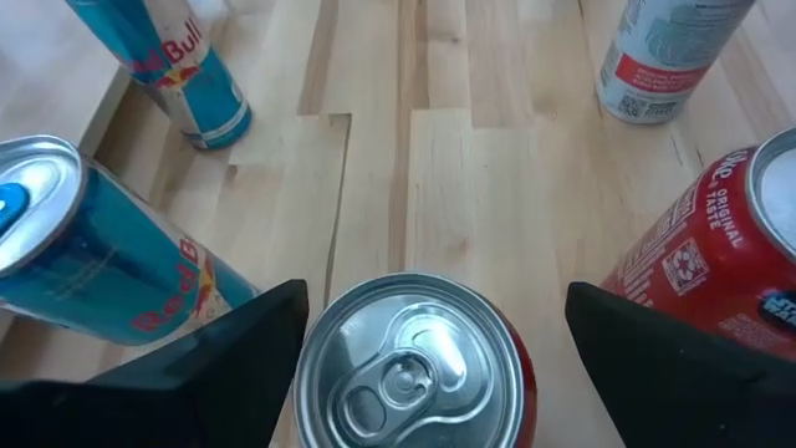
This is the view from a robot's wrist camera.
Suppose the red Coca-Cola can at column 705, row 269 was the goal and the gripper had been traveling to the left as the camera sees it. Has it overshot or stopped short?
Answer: overshot
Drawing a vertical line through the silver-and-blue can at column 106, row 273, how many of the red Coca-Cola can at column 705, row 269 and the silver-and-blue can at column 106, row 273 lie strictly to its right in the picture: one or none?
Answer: one
